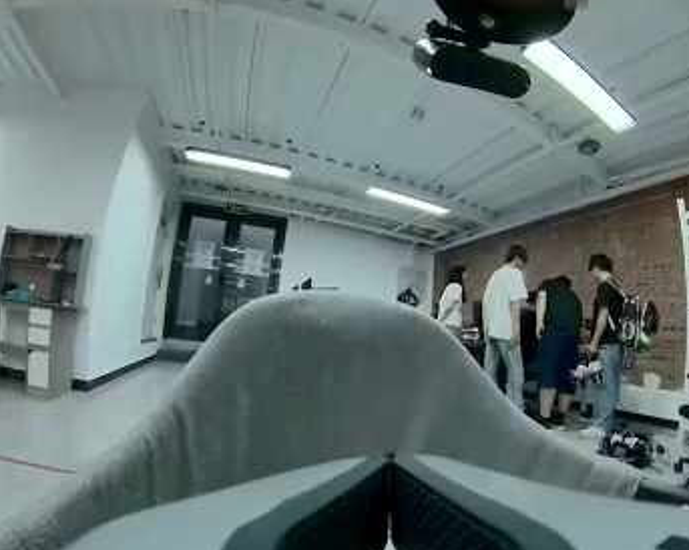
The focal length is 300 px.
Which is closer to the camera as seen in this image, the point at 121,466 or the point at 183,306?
the point at 121,466

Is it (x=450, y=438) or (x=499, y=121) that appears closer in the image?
(x=450, y=438)

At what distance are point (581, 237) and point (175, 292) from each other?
5654 mm

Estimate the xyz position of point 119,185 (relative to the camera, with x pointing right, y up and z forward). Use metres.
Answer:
(-2.111, 0.862, 2.524)

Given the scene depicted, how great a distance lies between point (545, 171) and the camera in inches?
127.63

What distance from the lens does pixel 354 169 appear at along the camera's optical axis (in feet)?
13.272

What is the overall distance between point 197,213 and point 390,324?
492.9cm

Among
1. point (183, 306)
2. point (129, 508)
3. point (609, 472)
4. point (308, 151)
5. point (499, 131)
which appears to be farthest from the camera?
point (183, 306)

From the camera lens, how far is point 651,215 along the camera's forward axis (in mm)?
2298

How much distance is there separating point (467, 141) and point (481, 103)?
936mm

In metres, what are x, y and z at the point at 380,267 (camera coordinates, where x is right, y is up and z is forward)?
(0.580, 0.119, 4.867)

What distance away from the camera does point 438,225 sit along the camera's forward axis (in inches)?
188.04

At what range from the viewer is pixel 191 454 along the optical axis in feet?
0.692

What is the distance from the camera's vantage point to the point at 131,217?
2927 mm

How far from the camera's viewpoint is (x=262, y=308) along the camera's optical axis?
30.6 centimetres

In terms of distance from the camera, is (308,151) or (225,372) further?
(308,151)

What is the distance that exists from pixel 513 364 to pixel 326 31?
116.22 inches

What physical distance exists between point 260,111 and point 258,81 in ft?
1.501

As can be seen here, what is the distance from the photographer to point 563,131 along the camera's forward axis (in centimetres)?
250.8

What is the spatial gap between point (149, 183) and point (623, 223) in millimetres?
5497

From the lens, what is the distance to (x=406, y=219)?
4719mm

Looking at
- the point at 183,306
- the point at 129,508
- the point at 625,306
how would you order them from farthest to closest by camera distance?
the point at 183,306, the point at 625,306, the point at 129,508

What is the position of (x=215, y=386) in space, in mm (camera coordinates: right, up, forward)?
(-115, -95, 248)
